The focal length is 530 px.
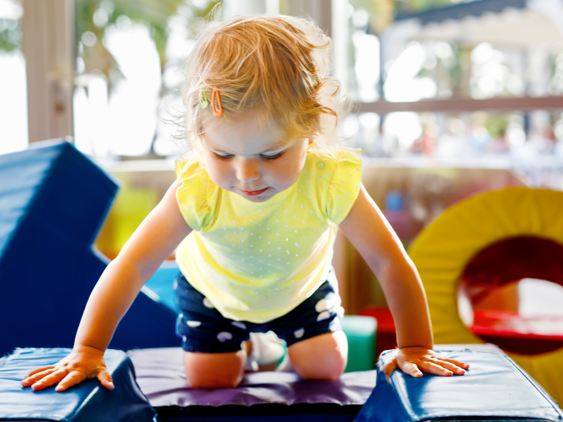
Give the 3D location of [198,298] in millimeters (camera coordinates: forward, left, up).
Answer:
(1108, 175, -186)

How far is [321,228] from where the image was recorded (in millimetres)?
959

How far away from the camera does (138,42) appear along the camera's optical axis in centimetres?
225

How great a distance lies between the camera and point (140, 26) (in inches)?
90.4

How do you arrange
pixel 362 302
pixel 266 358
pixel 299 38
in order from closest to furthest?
pixel 299 38
pixel 266 358
pixel 362 302

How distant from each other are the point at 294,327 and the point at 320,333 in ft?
0.19

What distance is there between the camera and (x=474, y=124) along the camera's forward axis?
2.19 m

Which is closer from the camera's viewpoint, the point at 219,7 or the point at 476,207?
the point at 219,7

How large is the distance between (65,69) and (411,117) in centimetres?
138

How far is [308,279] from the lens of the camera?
3.50ft

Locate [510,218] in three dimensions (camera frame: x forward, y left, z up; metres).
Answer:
(1.41, -0.61, -0.02)

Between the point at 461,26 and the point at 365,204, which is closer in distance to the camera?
the point at 365,204

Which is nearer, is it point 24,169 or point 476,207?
point 24,169

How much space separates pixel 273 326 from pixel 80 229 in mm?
481

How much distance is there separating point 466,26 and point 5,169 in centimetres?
175

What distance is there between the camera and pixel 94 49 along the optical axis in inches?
85.0

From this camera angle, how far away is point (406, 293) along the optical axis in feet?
2.82

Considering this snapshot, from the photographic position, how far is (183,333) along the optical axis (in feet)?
3.70

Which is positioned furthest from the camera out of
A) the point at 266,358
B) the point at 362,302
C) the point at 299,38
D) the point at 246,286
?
the point at 362,302

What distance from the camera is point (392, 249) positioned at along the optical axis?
2.87 feet

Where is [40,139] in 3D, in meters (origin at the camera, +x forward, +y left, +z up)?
(2.11, 0.97, 0.29)

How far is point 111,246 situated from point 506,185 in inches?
59.7

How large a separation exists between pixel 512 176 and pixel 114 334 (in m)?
1.48
